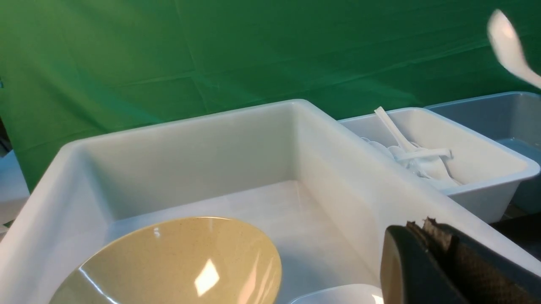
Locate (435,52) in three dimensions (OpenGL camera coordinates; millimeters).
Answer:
(307, 197, -724)

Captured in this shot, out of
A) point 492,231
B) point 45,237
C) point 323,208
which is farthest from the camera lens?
point 323,208

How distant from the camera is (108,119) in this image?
68.1 centimetres

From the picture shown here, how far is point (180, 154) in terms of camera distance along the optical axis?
647 millimetres

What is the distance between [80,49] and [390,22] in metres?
0.533

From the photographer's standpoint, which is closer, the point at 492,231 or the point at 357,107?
the point at 492,231

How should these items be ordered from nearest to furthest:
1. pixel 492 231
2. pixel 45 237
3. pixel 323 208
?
pixel 492 231 < pixel 45 237 < pixel 323 208

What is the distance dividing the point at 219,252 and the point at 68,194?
9.14 inches

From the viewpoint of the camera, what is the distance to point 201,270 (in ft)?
1.472

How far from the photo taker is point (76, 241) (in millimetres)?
490

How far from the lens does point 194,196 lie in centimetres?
67.3

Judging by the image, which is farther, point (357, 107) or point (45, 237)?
point (357, 107)

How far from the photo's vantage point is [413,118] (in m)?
0.741

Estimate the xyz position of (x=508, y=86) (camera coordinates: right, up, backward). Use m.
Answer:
(0.478, 0.143, -0.777)

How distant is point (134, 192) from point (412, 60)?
0.558m

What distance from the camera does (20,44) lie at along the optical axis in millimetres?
614

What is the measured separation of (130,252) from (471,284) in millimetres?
414

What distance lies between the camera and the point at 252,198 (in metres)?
0.659

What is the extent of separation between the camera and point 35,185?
2.326 ft

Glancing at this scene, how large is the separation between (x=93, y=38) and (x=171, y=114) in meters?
0.174

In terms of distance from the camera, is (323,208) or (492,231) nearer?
(492,231)

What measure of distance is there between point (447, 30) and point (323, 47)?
237mm

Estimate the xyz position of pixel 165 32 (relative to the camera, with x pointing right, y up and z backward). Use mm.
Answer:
(-177, 207, -639)
